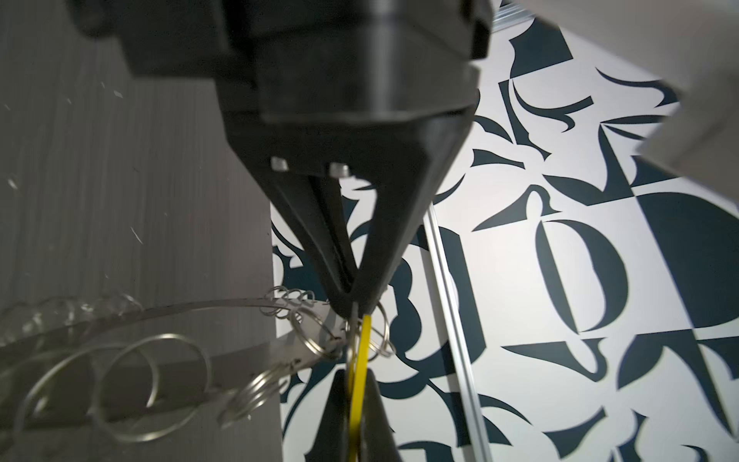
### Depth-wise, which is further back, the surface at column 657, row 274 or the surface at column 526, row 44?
surface at column 526, row 44

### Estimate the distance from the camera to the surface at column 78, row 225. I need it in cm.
29.1

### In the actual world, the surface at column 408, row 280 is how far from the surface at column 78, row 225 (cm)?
55.4

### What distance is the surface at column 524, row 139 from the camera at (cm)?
59.8

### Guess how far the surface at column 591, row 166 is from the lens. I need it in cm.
54.8

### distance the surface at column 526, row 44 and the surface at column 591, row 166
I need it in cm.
33.2

